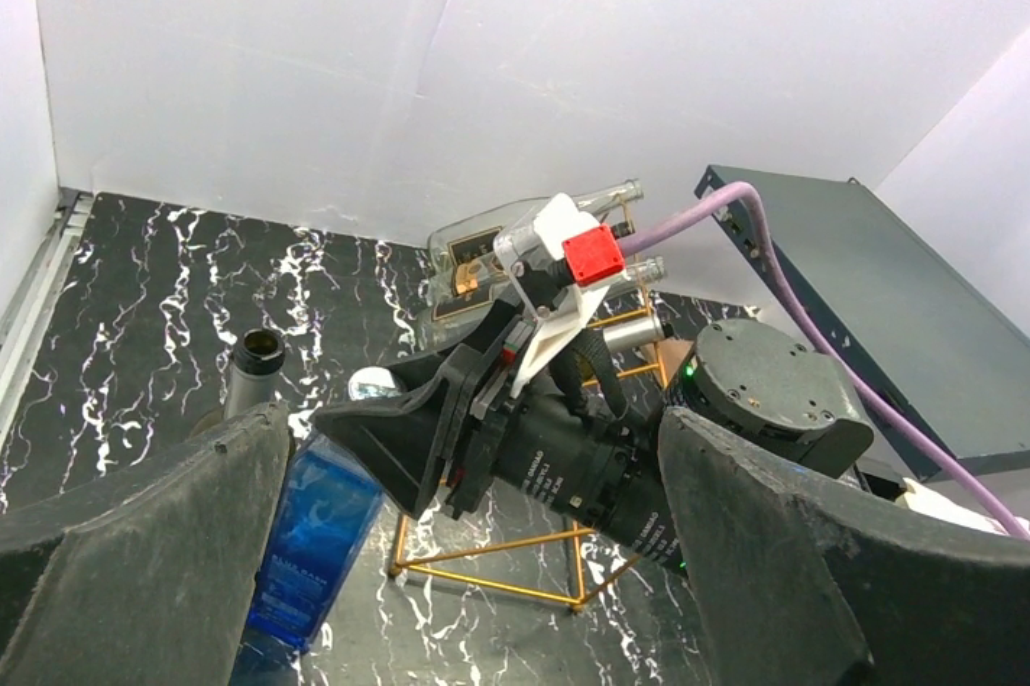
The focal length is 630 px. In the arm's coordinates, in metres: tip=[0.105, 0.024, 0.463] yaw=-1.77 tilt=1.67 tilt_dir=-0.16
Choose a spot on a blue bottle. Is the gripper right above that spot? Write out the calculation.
Blue bottle: pixel (305, 541)
Where the gripper would land: below the image
Offset right in the image ≈ -0.010 m
Offset up in the image ≈ 0.116 m
Image right, in the arm's axes = (cos(yaw), sin(yaw)) = (cos(-1.77), sin(-1.77)) = (-0.198, -0.980)
Image up, in the arm's axes = (-sin(yaw), cos(yaw)) = (0.980, -0.198)
Move = offset right * image right + offset up * image up = -0.010 * (-0.198, -0.980) + 0.116 * (0.980, -0.198) = (0.116, -0.013) m
New position = tip + move = (0.105, 0.024) + (0.116, -0.013) = (0.221, 0.011) m
Distance to move = sqrt(0.116^2 + (-0.013)^2) = 0.117 m
Lined up (within 0.02 m)? 0.117 >= 0.02, so no
